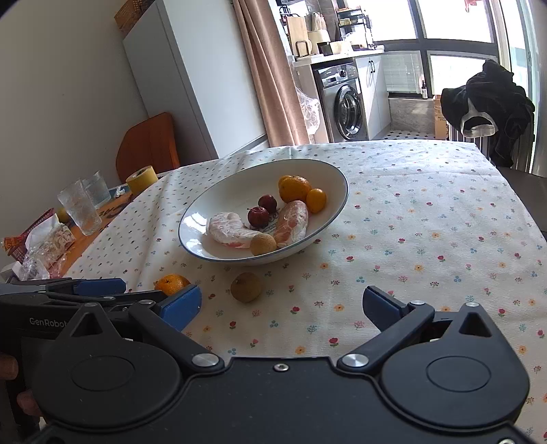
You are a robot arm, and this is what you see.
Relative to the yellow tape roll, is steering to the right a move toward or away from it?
away from
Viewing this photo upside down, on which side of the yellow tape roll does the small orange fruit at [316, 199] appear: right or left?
left
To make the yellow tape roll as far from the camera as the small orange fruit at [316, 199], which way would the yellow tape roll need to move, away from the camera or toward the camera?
toward the camera
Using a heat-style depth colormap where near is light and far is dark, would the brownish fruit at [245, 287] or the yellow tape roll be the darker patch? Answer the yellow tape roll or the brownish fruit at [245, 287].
the yellow tape roll
